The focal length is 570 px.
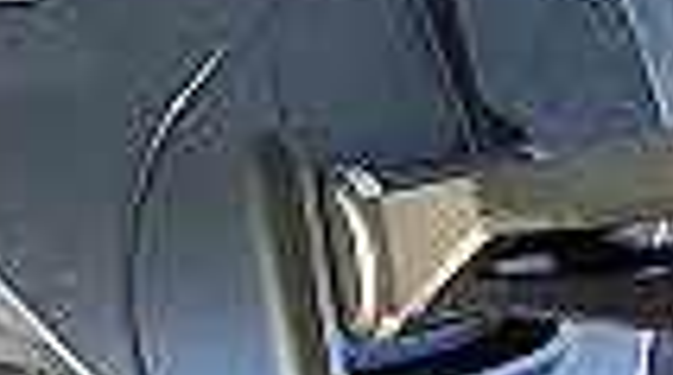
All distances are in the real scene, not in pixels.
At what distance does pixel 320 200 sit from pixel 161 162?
11.8 cm

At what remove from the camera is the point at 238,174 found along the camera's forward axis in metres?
0.43

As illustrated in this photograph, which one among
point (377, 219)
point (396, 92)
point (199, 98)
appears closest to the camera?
point (377, 219)

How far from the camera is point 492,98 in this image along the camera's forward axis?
0.54 meters

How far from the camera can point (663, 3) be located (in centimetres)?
105.0

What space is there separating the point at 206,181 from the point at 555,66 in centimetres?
37.5

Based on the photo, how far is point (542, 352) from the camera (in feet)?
1.48

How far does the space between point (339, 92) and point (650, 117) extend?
34.6 centimetres

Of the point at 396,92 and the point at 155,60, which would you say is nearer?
the point at 155,60

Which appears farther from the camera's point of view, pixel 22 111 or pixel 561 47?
pixel 561 47

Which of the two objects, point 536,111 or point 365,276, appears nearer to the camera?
point 365,276

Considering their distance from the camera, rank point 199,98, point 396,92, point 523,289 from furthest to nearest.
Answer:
point 396,92 → point 199,98 → point 523,289

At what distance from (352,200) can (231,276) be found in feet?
0.35

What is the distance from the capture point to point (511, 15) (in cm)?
57.7

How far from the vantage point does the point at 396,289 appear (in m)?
0.35

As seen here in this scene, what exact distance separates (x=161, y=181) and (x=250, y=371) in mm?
149

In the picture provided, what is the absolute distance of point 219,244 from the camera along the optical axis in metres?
0.41

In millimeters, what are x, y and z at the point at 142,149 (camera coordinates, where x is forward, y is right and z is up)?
(412, -138, 27)

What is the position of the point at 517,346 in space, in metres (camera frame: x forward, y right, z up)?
(0.467, 0.151, -0.133)

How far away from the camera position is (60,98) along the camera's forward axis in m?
0.40

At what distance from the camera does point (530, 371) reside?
473 millimetres

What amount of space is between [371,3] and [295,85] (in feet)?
0.44

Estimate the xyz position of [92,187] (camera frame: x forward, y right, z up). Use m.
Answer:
(0.393, -0.167, 0.000)
